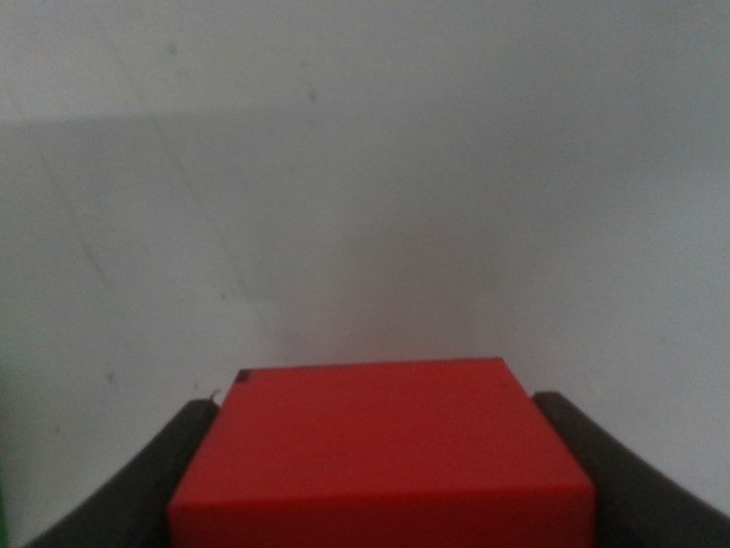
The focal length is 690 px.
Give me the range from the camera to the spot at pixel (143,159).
5.6 in

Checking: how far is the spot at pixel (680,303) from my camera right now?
5.8 in

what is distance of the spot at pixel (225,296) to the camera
5.7 in

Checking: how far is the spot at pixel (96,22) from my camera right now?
5.5 in

